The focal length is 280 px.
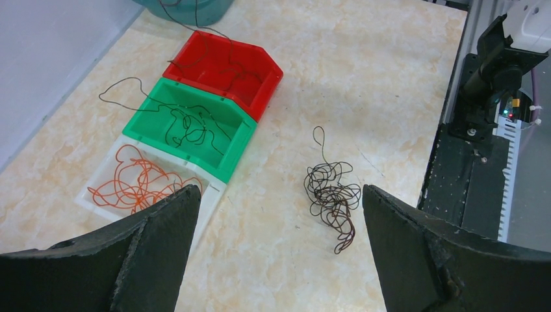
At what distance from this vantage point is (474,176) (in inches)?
18.27

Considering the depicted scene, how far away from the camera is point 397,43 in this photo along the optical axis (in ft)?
1.949

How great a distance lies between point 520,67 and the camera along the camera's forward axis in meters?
0.406

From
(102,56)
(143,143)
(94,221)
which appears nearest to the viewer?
(143,143)

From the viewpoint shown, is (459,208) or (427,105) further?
(427,105)

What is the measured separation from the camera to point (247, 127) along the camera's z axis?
485 mm

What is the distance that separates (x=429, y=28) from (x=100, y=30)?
730 millimetres

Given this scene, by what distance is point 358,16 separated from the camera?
63.0 centimetres

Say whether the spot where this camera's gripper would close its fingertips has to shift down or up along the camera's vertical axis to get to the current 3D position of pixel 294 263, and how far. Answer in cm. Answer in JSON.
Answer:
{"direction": "down", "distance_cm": 14.6}

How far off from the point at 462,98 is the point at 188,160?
0.497m

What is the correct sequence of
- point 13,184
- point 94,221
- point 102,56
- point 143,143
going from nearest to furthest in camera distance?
point 143,143, point 94,221, point 13,184, point 102,56

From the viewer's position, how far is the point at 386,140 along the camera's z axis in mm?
505

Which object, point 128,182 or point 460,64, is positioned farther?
point 460,64

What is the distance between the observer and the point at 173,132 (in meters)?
0.526

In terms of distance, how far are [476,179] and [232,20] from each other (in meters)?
0.588

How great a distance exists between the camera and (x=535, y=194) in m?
0.450

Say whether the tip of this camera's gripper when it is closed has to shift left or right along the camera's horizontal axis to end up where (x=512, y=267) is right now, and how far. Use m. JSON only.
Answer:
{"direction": "right", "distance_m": 0.044}

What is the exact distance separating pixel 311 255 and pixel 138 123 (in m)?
0.350

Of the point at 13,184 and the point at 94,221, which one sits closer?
the point at 94,221

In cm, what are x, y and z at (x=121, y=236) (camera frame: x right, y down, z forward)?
(-4.6, 2.3, 8.1)

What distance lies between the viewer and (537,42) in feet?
1.214

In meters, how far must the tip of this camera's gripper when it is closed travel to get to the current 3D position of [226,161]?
0.317

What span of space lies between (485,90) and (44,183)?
78.9 cm

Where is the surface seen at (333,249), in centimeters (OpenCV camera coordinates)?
(8.2, 14.5, 43.6)

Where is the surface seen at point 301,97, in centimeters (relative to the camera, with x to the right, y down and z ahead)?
(4.1, -11.5, 55.0)

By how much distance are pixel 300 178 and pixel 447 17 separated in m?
0.502

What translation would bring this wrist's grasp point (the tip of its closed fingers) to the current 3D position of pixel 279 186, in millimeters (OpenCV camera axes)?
(-1, 33, 330)
